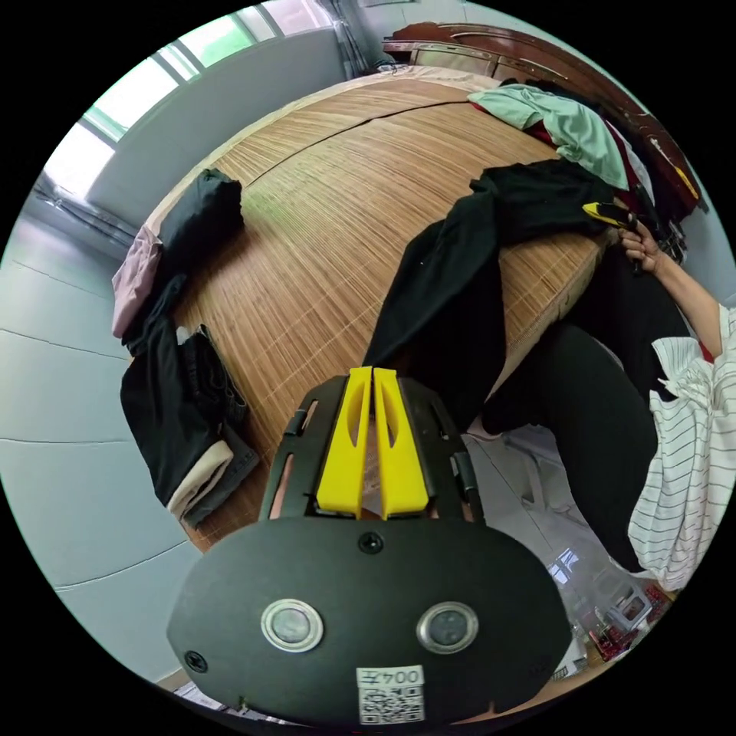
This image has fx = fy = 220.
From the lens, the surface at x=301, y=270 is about 39 cm away.
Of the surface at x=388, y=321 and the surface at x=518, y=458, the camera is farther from the surface at x=518, y=458.
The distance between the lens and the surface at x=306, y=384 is 36 cm.
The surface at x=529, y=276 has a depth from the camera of 31 cm.
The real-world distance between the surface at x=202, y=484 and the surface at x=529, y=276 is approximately 70 cm.
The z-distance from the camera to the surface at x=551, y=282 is 30 cm.
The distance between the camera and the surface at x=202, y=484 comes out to 29 cm.
